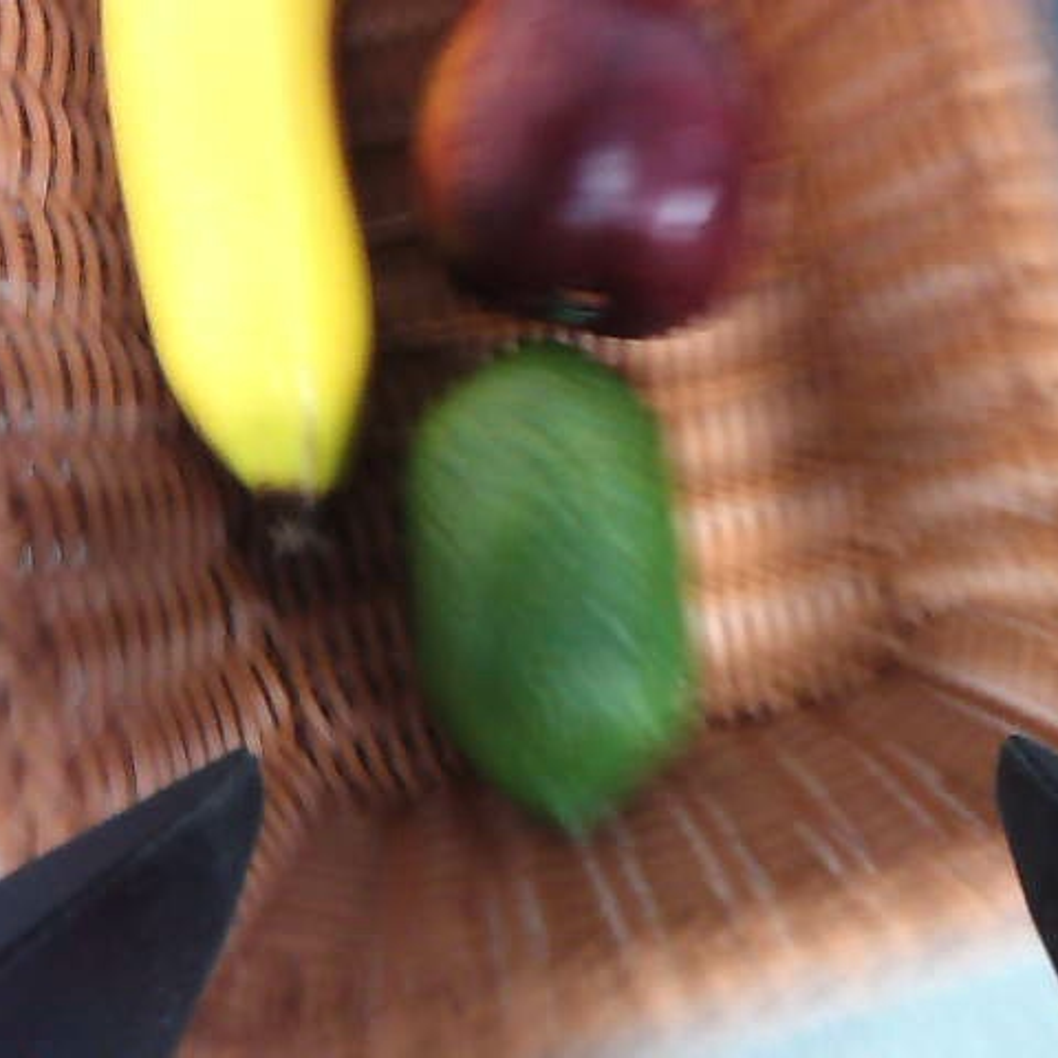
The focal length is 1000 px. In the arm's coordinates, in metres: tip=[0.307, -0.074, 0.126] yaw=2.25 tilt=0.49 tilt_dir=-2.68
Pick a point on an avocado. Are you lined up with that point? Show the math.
Avocado: pixel (549, 583)
Going straight down, the gripper lands at: (610, 741)
Error right in the picture: about -0.011 m
Error up in the picture: about 0.025 m
Picture right, in the arm's axes = (cos(yaw), sin(yaw)) = (cos(2.25), sin(2.25)) = (-0.628, 0.778)
Picture up, in the arm's axes = (-sin(yaw), cos(yaw)) = (-0.778, -0.628)
Move = error right * picture right + error up * picture up = -0.011 * (-0.628, 0.778) + 0.025 * (-0.778, -0.628) = (-0.013, -0.024) m
Goal = tip + move = (0.307, -0.074) + (-0.013, -0.024) = (0.294, -0.098) m
Length of the move = sqrt((-0.013)^2 + (-0.024)^2) = 0.027 m
Lined up (within 0.02 m)? 0.027 >= 0.02, so no
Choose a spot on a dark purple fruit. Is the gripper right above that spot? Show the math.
Dark purple fruit: pixel (585, 155)
Going straight down, the gripper lands at: (610, 741)
Error right in the picture: about -0.005 m
Error up in the picture: about 0.095 m
Picture right, in the arm's axes = (cos(yaw), sin(yaw)) = (cos(2.25), sin(2.25)) = (-0.628, 0.778)
Picture up, in the arm's axes = (-sin(yaw), cos(yaw)) = (-0.778, -0.628)
Move = error right * picture right + error up * picture up = -0.005 * (-0.628, 0.778) + 0.095 * (-0.778, -0.628) = (-0.071, -0.064) m
Goal = tip + move = (0.307, -0.074) + (-0.071, -0.064) = (0.236, -0.138) m
Length of the move = sqrt((-0.071)^2 + (-0.064)^2) = 0.096 m
Lined up (within 0.02 m)? 0.096 >= 0.02, so no
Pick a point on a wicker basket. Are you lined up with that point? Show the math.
Wicker basket: pixel (904, 444)
Going straight down, the gripper lands at: (610, 741)
Error right in the picture: about 0.062 m
Error up in the picture: about 0.056 m
Picture right, in the arm's axes = (cos(yaw), sin(yaw)) = (cos(2.25), sin(2.25)) = (-0.628, 0.778)
Picture up, in the arm's axes = (-sin(yaw), cos(yaw)) = (-0.778, -0.628)
Move = error right * picture right + error up * picture up = 0.062 * (-0.628, 0.778) + 0.056 * (-0.778, -0.628) = (-0.083, 0.013) m
Goal = tip + move = (0.307, -0.074) + (-0.083, 0.013) = (0.224, -0.061) m
Length of the move = sqrt((-0.083)^2 + 0.013^2) = 0.084 m
Lined up (within 0.02 m)? 0.084 >= 0.02, so no
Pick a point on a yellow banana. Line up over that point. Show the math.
Yellow banana: pixel (243, 223)
Going straight down, the gripper lands at: (610, 741)
Error right in the picture: about -0.063 m
Error up in the picture: about 0.088 m
Picture right, in the arm's axes = (cos(yaw), sin(yaw)) = (cos(2.25), sin(2.25)) = (-0.628, 0.778)
Picture up, in the arm's axes = (-sin(yaw), cos(yaw)) = (-0.778, -0.628)
Move = error right * picture right + error up * picture up = -0.063 * (-0.628, 0.778) + 0.088 * (-0.778, -0.628) = (-0.029, -0.104) m
Goal = tip + move = (0.307, -0.074) + (-0.029, -0.104) = (0.278, -0.178) m
Length of the move = sqrt((-0.029)^2 + (-0.104)^2) = 0.108 m
Already lined up (within 0.02 m)? 0.108 >= 0.02, so no
